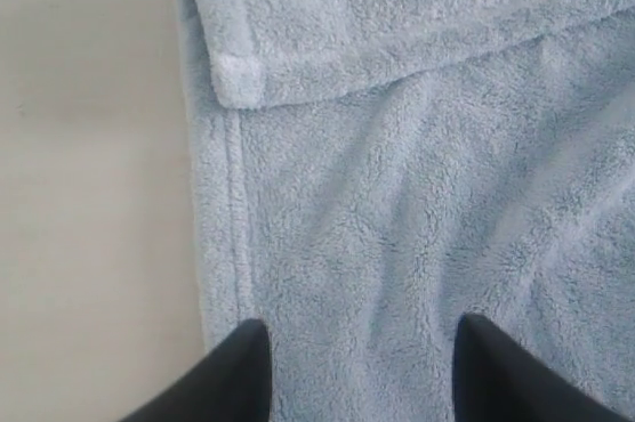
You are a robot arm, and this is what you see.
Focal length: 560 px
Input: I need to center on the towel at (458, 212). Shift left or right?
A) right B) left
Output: A)
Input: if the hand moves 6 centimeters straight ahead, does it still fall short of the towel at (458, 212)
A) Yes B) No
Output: A)
